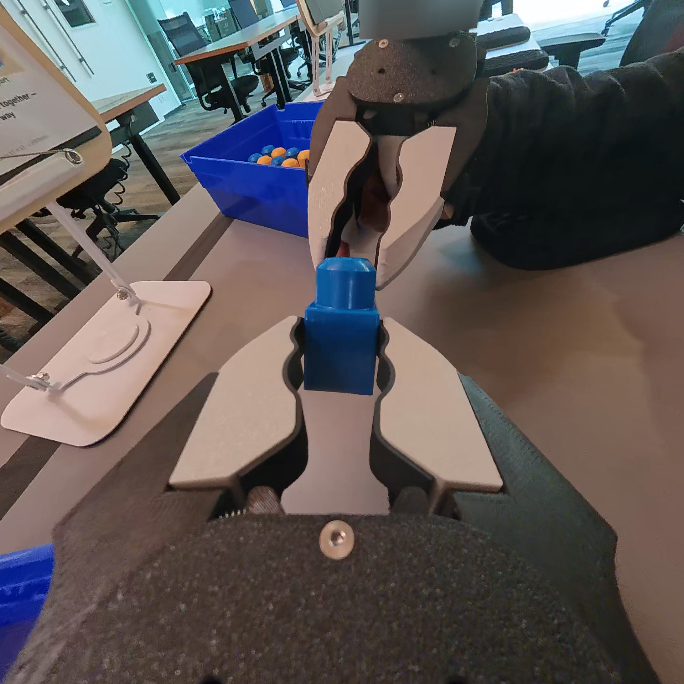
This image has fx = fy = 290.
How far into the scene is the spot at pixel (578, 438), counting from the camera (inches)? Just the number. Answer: 7.5
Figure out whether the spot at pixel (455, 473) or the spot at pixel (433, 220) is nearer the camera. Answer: spot at pixel (455, 473)
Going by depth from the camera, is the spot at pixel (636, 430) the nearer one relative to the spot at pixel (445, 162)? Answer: no
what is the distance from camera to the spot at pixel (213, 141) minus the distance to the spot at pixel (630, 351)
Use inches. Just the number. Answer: 9.8
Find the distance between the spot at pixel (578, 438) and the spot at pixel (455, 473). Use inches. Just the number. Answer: 7.4
